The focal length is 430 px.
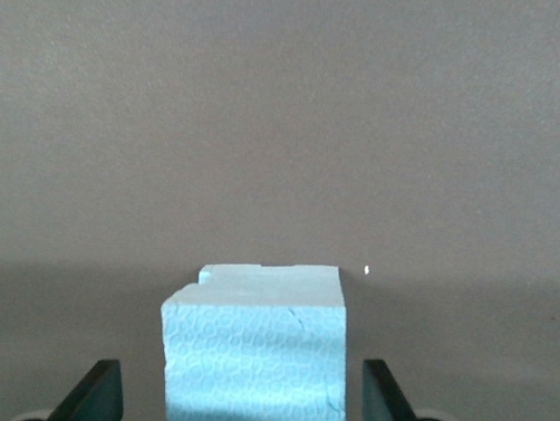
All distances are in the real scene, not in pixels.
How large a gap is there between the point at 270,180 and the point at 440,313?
96 mm

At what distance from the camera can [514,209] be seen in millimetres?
190

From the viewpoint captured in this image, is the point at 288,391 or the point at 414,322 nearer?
the point at 288,391

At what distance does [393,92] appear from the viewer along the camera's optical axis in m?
0.188

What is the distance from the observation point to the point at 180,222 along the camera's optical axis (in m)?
0.194

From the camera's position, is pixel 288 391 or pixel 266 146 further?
pixel 266 146

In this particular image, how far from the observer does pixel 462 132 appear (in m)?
0.189

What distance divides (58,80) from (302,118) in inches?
4.39

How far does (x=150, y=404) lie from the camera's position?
19.9cm

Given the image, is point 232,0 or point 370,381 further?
point 232,0

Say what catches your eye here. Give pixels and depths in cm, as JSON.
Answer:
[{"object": "small sky-blue matte foam cube", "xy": [253, 385], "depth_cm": 13.0}]

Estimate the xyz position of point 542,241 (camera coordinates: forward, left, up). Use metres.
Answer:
(0.191, -0.114, -0.014)

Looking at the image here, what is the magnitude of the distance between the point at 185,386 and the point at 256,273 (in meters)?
0.060

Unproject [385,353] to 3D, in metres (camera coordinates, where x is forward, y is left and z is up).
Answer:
(0.196, -0.048, -0.065)

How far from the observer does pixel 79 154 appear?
0.193 metres

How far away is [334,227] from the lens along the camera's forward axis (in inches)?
7.59

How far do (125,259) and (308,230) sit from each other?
8.5 centimetres

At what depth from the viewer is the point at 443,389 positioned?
0.197 m
